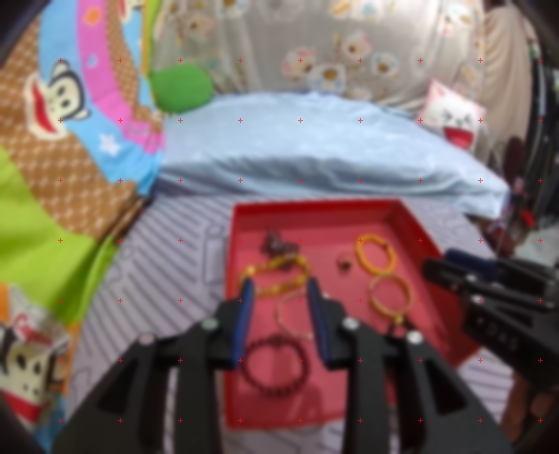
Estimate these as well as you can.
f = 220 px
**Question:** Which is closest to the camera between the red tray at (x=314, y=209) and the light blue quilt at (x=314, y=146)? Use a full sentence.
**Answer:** In the depth comparison of the red tray at (x=314, y=209) and the light blue quilt at (x=314, y=146), the closer one is the red tray.

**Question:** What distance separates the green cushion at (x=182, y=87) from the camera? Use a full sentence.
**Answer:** The distance from the camera to the green cushion at (x=182, y=87) is 0.746 meters.

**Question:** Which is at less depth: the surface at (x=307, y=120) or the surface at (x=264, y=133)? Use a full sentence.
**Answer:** In the depth comparison of the surface at (x=307, y=120) and the surface at (x=264, y=133), the closer one is the surface at (x=264, y=133).

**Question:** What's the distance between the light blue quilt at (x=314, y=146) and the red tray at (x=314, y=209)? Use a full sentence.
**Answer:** Taking depth into account, the light blue quilt at (x=314, y=146) and the red tray at (x=314, y=209) are 0.238 meters apart.

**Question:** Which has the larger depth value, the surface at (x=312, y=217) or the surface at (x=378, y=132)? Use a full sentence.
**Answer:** Between the surface at (x=312, y=217) and the surface at (x=378, y=132), the object deeper in the scene is the surface at (x=378, y=132).

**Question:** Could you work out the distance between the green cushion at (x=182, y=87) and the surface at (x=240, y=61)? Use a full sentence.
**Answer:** The distance separating the green cushion at (x=182, y=87) and the surface at (x=240, y=61) is roughly 0.329 meters.

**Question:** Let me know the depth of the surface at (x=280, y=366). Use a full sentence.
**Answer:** The distance from the camera to the surface at (x=280, y=366) is 0.163 meters.

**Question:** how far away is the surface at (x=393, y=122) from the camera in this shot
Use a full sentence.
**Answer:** Looking through the camera, the surface at (x=393, y=122) is about 0.801 meters away.

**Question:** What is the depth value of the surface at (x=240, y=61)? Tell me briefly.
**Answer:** The surface at (x=240, y=61) sits 0.830 meters from the camera.

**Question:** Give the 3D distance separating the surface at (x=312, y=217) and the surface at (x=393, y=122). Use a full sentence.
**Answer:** A string stretched from the surface at (x=312, y=217) to the surface at (x=393, y=122) would measure 0.841 meters.

